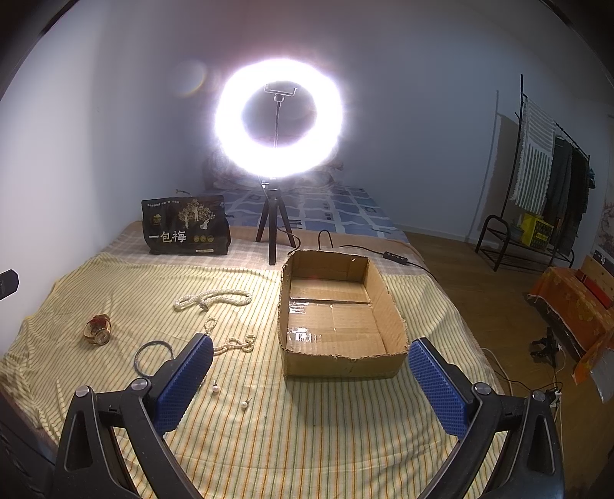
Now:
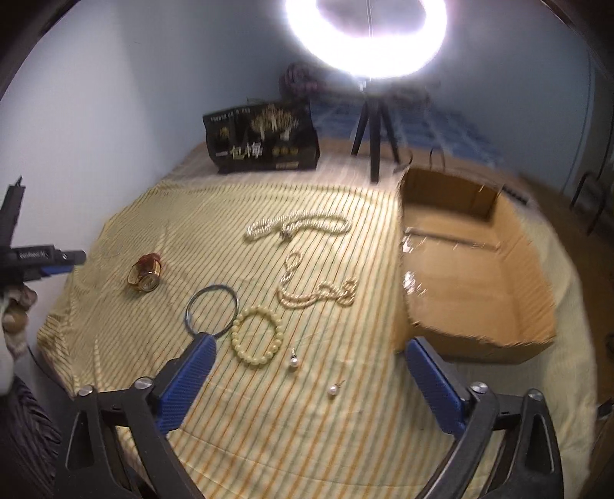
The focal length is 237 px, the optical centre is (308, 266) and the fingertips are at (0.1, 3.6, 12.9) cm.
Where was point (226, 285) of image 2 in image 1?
[163, 341]
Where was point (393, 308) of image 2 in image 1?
[281, 351]
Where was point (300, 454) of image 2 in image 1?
[228, 449]
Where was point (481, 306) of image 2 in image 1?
[353, 343]
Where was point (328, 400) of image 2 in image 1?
[242, 412]
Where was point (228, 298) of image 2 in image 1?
[165, 349]
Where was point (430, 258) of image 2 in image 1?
[310, 316]
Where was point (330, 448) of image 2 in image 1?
[249, 443]
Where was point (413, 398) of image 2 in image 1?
[303, 406]
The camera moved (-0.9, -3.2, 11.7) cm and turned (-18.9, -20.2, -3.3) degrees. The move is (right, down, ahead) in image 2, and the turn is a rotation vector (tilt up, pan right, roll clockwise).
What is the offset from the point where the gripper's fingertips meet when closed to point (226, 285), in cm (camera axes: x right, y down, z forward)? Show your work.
Match in image 1: (163, 341)
Lens distortion: too large to triangulate
Depth: about 27.3 cm
Right of the camera: about -9.9 cm
Down from the camera: about 2.3 cm
Offset = (right, down, depth) - fingertips = (-9.9, 2.3, 27.3) - (0.1, 3.6, 12.9) = (-10.0, -1.3, 14.4) cm
Would the fingertips close on that exact spot? no
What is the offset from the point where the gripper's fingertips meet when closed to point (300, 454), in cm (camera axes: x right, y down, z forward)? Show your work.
Match in image 1: (228, 449)
Lens distortion: large, but it mostly cancels out here
With the camera's turn undone = (228, 449) rotated by (18.9, 20.2, 3.3) degrees = (314, 339)
Shift in y = 339 - 454 = -115 px
Pixels from centre = 339 - 266 = 73 px
Depth = (focal length * move down - pixels from centre * move ahead) / shift = (237 * (-3.2) - 73 * 11.7) / (-115) = (-758.4 - 854.1) / (-115) = -1612.5 / (-115) = 14.0 cm
Right of the camera: about -0.7 cm
Down from the camera: about 14.5 cm
Offset = (right, down, depth) - fingertips = (-0.7, 14.5, 14.0) - (0.1, 3.6, 12.9) = (-0.8, 10.9, 1.1) cm
Would the fingertips close on that exact spot? no
